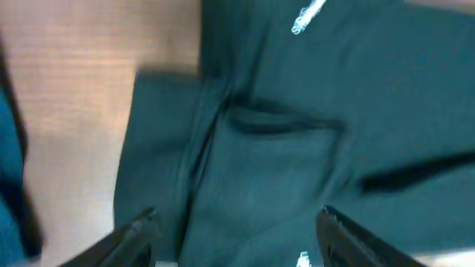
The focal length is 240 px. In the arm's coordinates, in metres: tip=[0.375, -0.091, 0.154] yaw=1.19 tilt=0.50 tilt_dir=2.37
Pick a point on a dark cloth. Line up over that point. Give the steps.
Dark cloth: pixel (323, 118)
Going straight down, the gripper lands at: (207, 166)
Offset right in the image ≈ 0.132 m
Offset up in the image ≈ 0.053 m
Image right, in the arm's axes = (cos(yaw), sin(yaw)) = (cos(1.19), sin(1.19)) = (0.372, 0.928)
Image up, in the arm's axes = (-sin(yaw), cos(yaw)) = (-0.928, 0.372)
Move = offset right × image right + offset up × image up = 0.132 × (0.372, 0.928) + 0.053 × (-0.928, 0.372) = (0.000, 0.142) m
New position = tip + move = (0.375, -0.091) + (0.000, 0.142) = (0.375, 0.051) m
Length of the move = √(0.000² + 0.142²) = 0.142 m
Lined up to begin with (within 0.02 m)? 0.142 ≥ 0.02, so no
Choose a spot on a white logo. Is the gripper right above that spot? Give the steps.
White logo: pixel (309, 11)
Going straight down, the gripper lands at: (207, 166)
Offset right in the image ≈ 0.110 m
Offset up in the image ≈ 0.171 m
Image right, in the arm's axes = (cos(yaw), sin(yaw)) = (cos(1.19), sin(1.19)) = (0.372, 0.928)
Image up, in the arm's axes = (-sin(yaw), cos(yaw)) = (-0.928, 0.372)
Move = offset right × image right + offset up × image up = 0.110 × (0.372, 0.928) + 0.171 × (-0.928, 0.372) = (-0.118, 0.166) m
New position = tip + move = (0.375, -0.091) + (-0.118, 0.166) = (0.257, 0.075) m
Length of the move = √((-0.118)² + 0.166²) = 0.204 m
Lined up (within 0.02 m)? 0.204 ≥ 0.02, so no
